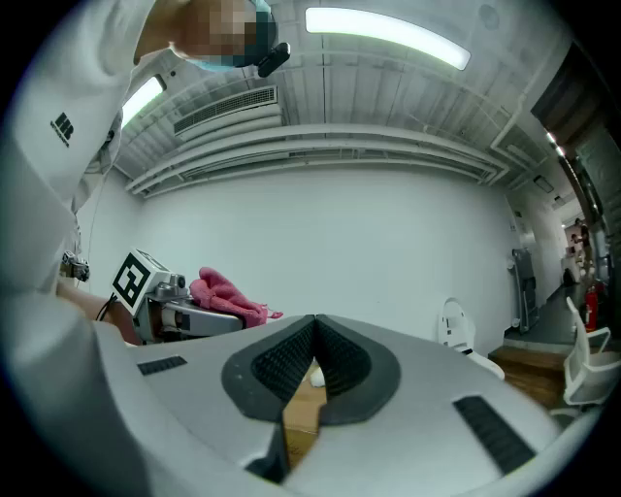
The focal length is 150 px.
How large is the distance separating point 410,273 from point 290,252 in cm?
119.3

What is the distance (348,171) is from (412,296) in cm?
154.5

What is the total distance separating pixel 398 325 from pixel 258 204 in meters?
1.913

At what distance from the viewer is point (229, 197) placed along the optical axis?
1.688 m

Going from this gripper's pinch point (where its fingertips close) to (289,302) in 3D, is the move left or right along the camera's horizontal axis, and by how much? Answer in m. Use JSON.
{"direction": "left", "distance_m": 0.193}

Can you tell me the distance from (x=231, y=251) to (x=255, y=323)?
153.6 centimetres

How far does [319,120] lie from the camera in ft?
4.545

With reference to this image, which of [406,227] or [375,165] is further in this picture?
[375,165]

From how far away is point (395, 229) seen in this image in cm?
138.4

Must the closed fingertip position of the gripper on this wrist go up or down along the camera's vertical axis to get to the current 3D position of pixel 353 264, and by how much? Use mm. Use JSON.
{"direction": "down", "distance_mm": 132}

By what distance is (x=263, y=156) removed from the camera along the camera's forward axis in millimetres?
1612

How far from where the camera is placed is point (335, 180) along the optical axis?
5.307 feet

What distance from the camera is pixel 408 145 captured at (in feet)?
4.097

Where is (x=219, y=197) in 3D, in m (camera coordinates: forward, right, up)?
(1.709, -1.224, 0.628)

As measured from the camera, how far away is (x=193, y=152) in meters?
1.305

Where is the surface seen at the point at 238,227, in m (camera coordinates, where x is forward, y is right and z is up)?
(1.543, -0.831, 0.192)

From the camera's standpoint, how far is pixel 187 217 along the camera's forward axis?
1.674 m

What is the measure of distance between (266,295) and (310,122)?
1.951m

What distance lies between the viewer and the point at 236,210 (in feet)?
5.305

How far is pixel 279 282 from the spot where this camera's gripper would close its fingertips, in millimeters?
1292

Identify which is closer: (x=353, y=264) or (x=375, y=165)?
(x=353, y=264)

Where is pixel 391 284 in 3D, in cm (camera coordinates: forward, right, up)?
(122.9, 73.9, -37.4)

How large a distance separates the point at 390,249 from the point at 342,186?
2.845 feet

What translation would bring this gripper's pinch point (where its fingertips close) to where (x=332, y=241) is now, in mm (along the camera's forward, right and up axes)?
(1297, 207, 86)

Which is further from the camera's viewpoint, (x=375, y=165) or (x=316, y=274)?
(x=375, y=165)
